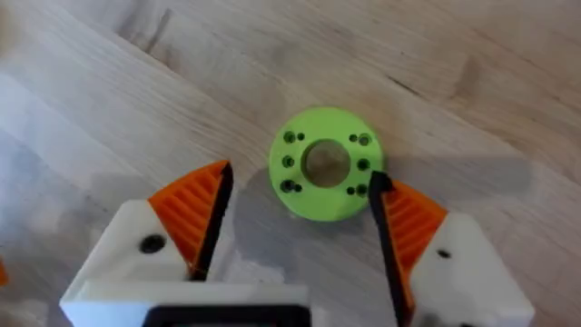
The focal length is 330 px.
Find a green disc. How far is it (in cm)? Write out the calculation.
Position in the image: (320, 203)
Edge pixels: (301, 215), (346, 112)
Size in the image = √((346 − 301)² + (215 − 112)²) = 112 px
Physical size ≈ 8.6 cm
Distance = focal length × physical size ÷ size in the image = 330 × 8.6 ÷ 112 = 25.3 cm
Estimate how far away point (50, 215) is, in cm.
30.5
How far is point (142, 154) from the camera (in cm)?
29.6
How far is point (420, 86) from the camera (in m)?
0.27
